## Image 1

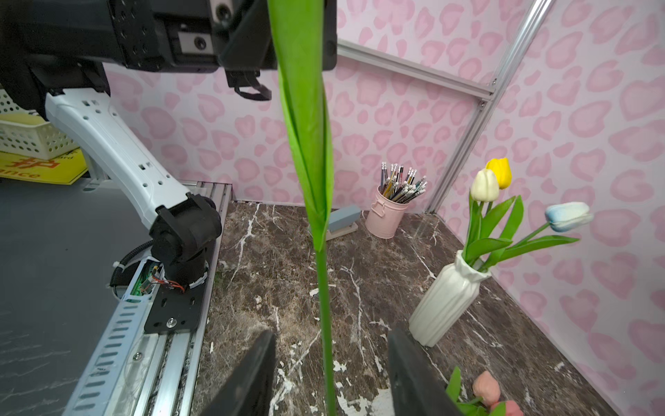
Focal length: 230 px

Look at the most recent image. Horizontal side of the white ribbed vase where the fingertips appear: left
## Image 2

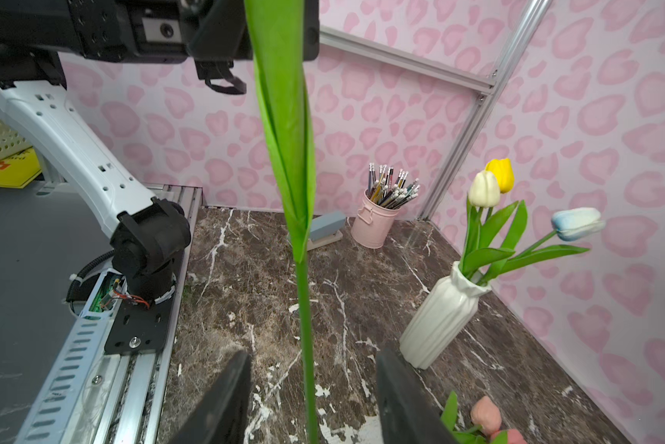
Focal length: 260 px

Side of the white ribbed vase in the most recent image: right.
